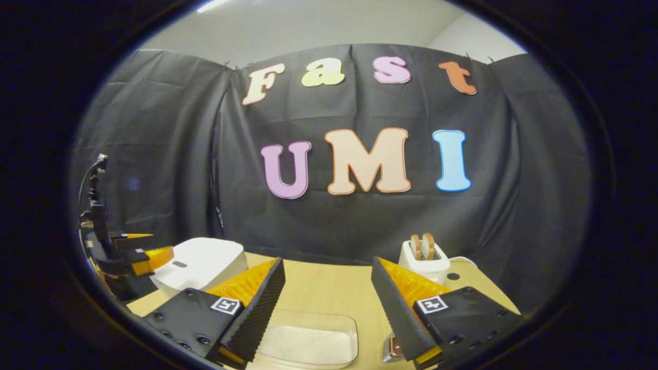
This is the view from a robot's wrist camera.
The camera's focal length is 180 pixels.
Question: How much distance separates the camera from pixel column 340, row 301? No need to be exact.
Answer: 16 inches.

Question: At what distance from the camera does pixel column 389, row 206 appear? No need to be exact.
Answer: 27 inches.

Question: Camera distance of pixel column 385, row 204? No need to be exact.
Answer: 28 inches.

